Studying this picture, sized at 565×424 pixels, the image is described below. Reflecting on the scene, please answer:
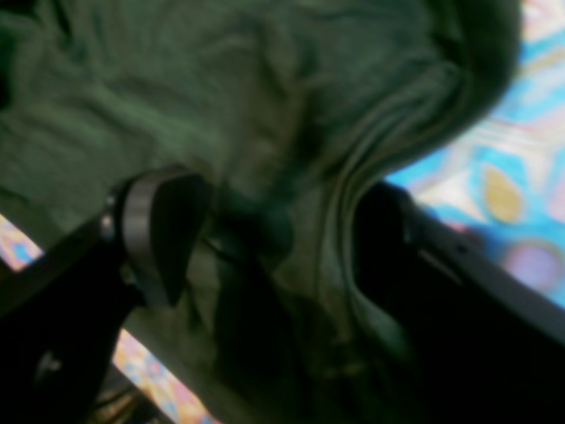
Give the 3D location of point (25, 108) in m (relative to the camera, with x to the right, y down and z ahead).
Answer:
(-0.142, -0.057, 0.171)

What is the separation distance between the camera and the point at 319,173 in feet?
0.351

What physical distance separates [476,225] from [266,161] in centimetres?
7.2

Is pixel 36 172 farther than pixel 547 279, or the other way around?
pixel 36 172

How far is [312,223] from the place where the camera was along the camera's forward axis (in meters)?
0.108

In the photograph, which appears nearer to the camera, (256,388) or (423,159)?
(423,159)

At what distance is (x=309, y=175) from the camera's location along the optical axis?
0.355ft

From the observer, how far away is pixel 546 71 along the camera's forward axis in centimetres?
9.6

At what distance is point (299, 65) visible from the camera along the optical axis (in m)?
0.105

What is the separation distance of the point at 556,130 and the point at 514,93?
0.62 inches

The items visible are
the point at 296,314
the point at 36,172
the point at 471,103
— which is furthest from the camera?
the point at 36,172

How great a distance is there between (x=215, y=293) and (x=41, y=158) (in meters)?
0.125

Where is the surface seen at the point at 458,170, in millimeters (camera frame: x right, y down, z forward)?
(55, -13, 105)

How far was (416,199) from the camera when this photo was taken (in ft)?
0.317

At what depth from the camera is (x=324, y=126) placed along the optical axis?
0.342ft

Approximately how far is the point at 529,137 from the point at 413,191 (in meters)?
0.038

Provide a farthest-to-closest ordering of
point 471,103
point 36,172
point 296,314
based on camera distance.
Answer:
1. point 36,172
2. point 296,314
3. point 471,103

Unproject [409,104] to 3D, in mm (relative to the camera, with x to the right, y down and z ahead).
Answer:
(37, -31, 96)

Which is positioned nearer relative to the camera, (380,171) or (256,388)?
(380,171)

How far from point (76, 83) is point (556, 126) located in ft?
0.636

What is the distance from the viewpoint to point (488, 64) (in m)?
0.088

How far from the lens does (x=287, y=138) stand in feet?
0.356

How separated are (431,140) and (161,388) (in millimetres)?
176
